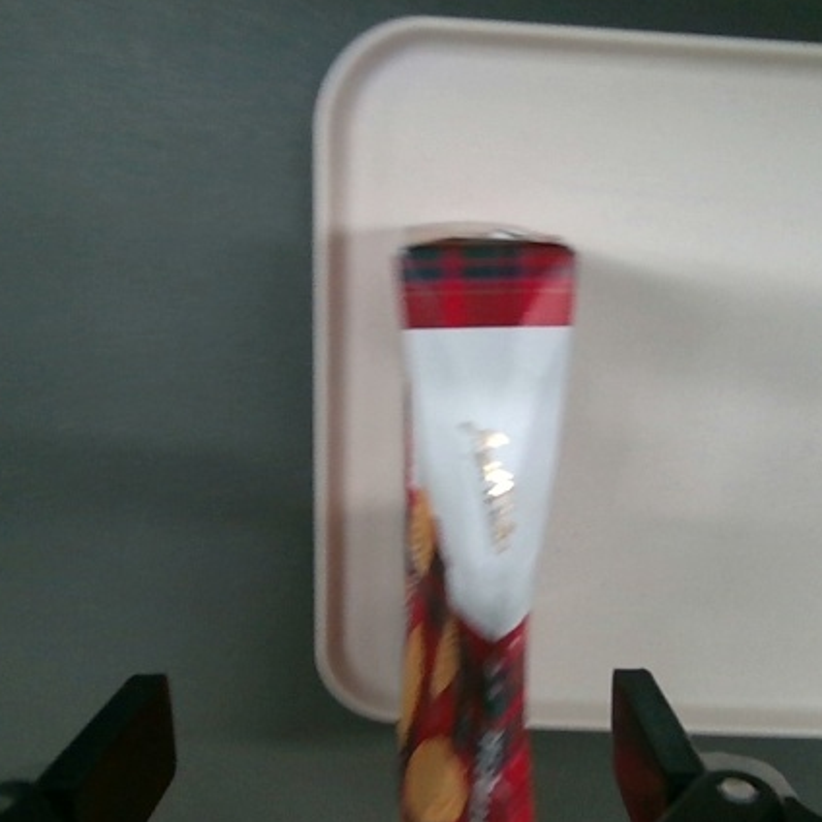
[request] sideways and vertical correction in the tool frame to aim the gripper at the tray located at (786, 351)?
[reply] Right: 14.1 centimetres, up: 6.4 centimetres
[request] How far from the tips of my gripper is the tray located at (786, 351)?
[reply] ~20.1 centimetres
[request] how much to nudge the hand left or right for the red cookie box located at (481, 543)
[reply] Right: 2.2 centimetres
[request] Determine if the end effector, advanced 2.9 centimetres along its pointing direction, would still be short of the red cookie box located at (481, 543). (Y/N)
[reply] N
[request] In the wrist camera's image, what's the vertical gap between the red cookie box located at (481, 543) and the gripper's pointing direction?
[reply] Up: 2.6 centimetres
